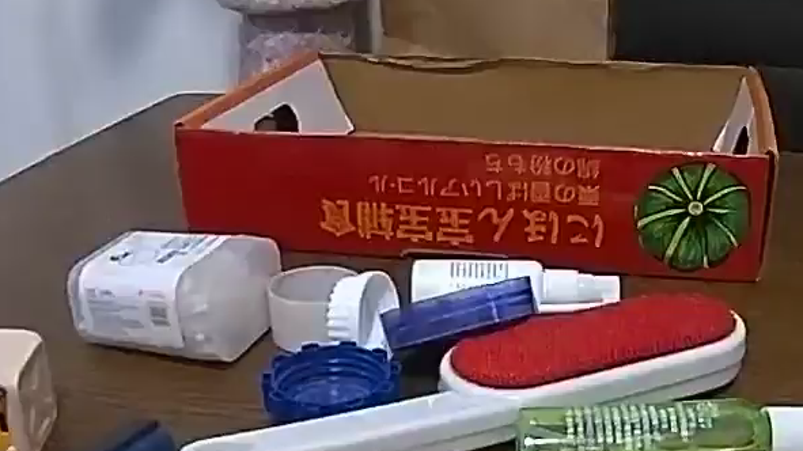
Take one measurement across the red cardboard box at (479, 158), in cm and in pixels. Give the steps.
True size ~ 32.6 cm
Endpoints: (173, 140), (775, 177)
Size in the image = sqrt((775 - 173)**2 + (177 - 140)**2) = 603 px
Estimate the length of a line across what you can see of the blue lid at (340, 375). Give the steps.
True size ~ 5.3 cm
Endpoints: (262, 391), (396, 365)
Size in the image = sqrt((396 - 262)**2 + (391 - 365)**2) = 136 px
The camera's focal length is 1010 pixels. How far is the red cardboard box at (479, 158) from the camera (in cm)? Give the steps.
Depth = focal length * true size / size in the image = 1010 * 32.6 / 603 = 54.6 cm
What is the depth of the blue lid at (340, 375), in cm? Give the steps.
Depth = focal length * true size / size in the image = 1010 * 5.3 / 136 = 39.4 cm
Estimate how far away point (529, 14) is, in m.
0.80
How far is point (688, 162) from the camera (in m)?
0.50
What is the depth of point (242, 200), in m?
0.55
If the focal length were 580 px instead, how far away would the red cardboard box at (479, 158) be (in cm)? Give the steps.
Depth = focal length * true size / size in the image = 580 * 32.6 / 603 = 31.4 cm
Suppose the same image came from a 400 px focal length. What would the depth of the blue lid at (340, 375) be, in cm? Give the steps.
Depth = focal length * true size / size in the image = 400 * 5.3 / 136 = 15.6 cm
